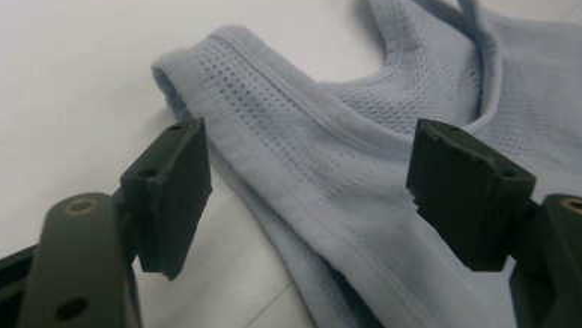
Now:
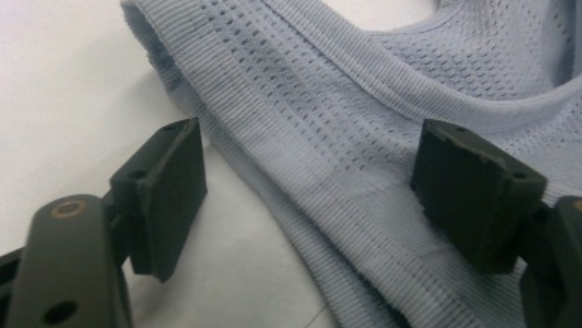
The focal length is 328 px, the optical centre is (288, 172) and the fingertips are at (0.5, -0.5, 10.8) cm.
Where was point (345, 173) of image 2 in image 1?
[307, 184]
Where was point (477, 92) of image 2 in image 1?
[407, 129]
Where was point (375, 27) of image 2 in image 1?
[335, 80]
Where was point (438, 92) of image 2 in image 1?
[372, 128]
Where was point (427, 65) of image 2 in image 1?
[370, 109]
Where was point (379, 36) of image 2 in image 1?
[336, 87]
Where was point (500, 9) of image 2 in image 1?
[422, 71]
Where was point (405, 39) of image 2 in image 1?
[354, 90]
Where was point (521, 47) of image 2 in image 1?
[440, 97]
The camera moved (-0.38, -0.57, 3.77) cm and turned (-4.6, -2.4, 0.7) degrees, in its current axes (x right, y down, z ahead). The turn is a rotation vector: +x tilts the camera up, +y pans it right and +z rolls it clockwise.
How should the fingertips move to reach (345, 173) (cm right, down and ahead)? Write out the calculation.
Same point in image 1: (307, 184)
Lens distortion: small
Without the rotation = (307, 184) rotated by (4.6, 2.4, -0.7) degrees = (321, 157)
Parallax in x = 321 − 345 = -24 px
Pixels from centre = 321 − 288 = 33 px
Depth = (focal length × move right − pixels from centre × move ahead) / parallax = (328 × (-0.38) − 33 × 3.77) / (-24) = (-124.64 − 124.41) / (-24) = -249.05 / (-24) = 10.4 cm
Right of the camera = (x − centre x) × depth / focal length = (345 − 288) × 10.4 / 328 = 1.8 cm
Down from the camera = (y − centre y) × depth / focal length = (173 − 172) × 10.4 / 328 = 0.0 cm
Offset = (right, down, depth) − fingertips = (1.8, 0.0, 10.4) − (0.5, -0.5, 10.8) = (1.3, 0.5, -0.4) cm
Between the fingers? yes
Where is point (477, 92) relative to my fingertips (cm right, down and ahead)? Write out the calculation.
Same point in image 1: (407, 129)
Lens distortion: small
Without the rotation = (407, 129) rotated by (4.6, 2.4, -0.7) degrees = (424, 99)
Parallax in x = 424 − 477 = -53 px
Pixels from centre = 424 − 288 = 136 px
Depth = (focal length × move right − pixels from centre × move ahead) / parallax = (328 × (-0.38) − 136 × 3.77) / (-53) = (-124.64 − 512.72) / (-53) = -637.36 / (-53) = 12.0 cm
Right of the camera = (x − centre x) × depth / focal length = (477 − 288) × 12.0 / 328 = 6.9 cm
Down from the camera = (y − centre y) × depth / focal length = (92 − 172) × 12.0 / 328 = -2.9 cm
Offset = (right, down, depth) − fingertips = (6.9, -2.9, 12.0) − (0.5, -0.5, 10.8) = (6.4, -2.4, 1.2) cm
Between the fingers? no
